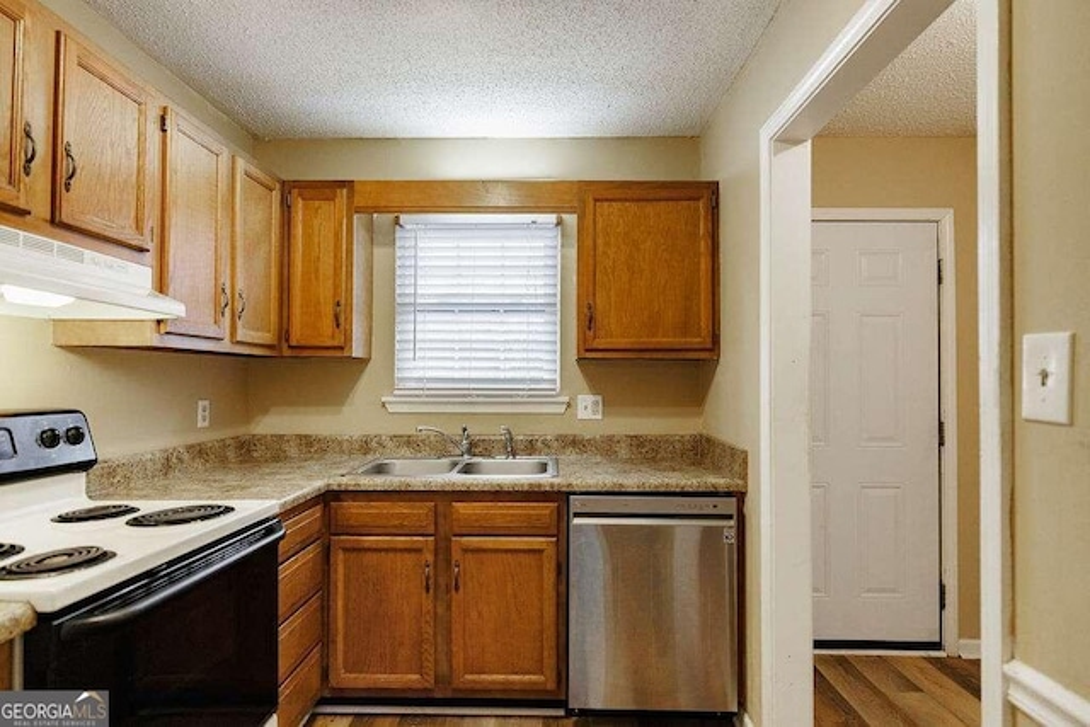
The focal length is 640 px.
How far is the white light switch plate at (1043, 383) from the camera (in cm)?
83.0
